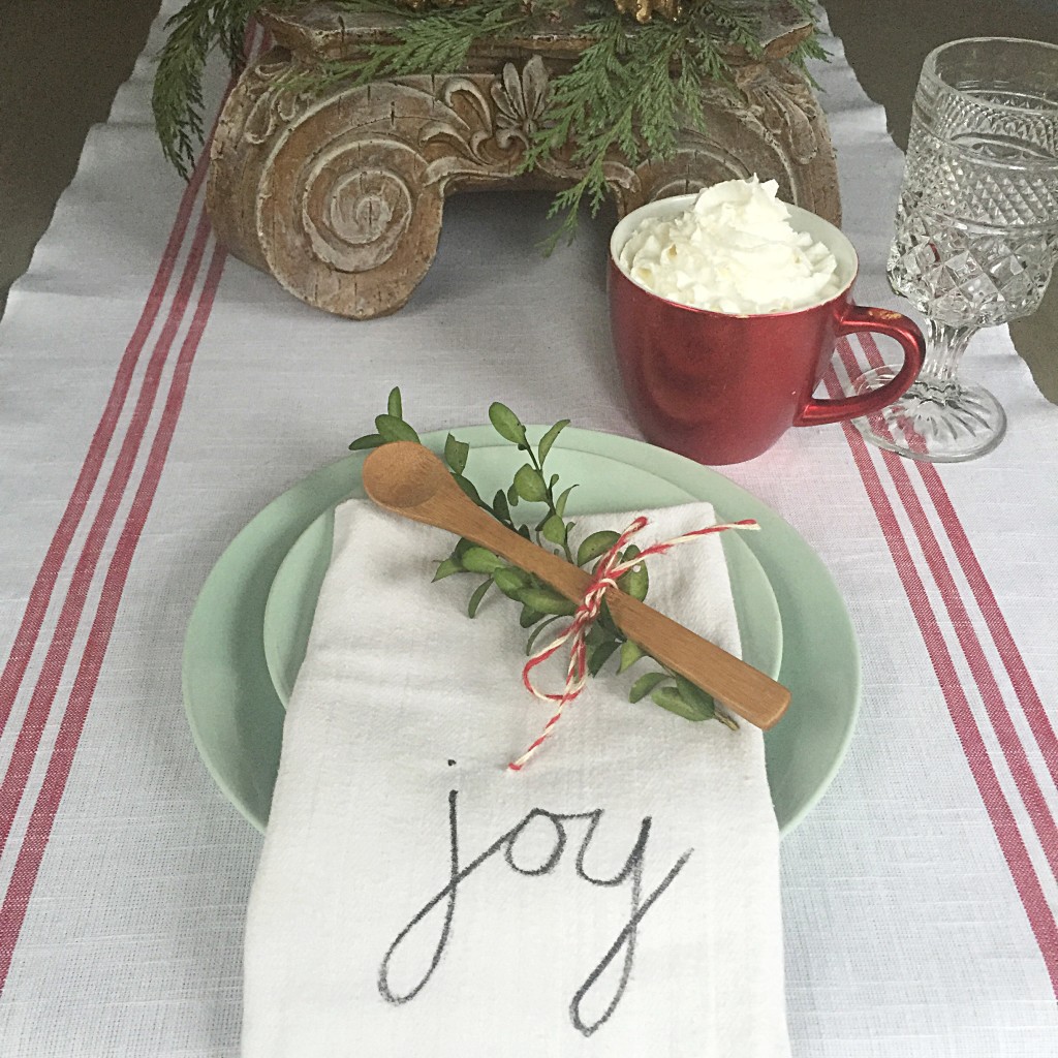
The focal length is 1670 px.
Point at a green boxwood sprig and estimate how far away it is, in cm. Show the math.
Pixel: (549, 538)
Edges: (394, 390), (730, 725)
Apparent span = √((730 - 394)² + (725 - 390)²) = 474 px
Actual span ≈ 17.9 cm
Distance from the camera = focal length · actual span / apparent span = 1670 · 17.9 / 474 = 63.1 cm
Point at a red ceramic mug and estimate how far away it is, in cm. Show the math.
Pixel: (742, 355)
Edges: (617, 355), (922, 355)
Apparent span = 922 - 617 = 305 px
Actual span ≈ 13.4 cm
Distance from the camera = focal length · actual span / apparent span = 1670 · 13.4 / 305 = 73.4 cm
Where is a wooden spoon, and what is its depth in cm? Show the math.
Pixel: (640, 622)
Edges: (369, 457), (782, 714)
Apparent span = √((782 - 369)² + (714 - 457)²) = 486 px
Actual span ≈ 18.4 cm
Distance from the camera = focal length · actual span / apparent span = 1670 · 18.4 / 486 = 63.2 cm
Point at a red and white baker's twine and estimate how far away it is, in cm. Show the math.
Pixel: (587, 618)
Edges: (507, 766), (746, 519)
Apparent span = √((746 - 507)² + (766 - 519)²) = 344 px
Actual span ≈ 12.4 cm
Distance from the camera = focal length · actual span / apparent span = 1670 · 12.4 / 344 = 60.2 cm
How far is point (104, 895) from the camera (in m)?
0.585
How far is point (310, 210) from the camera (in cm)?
82.9
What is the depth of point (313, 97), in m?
0.814
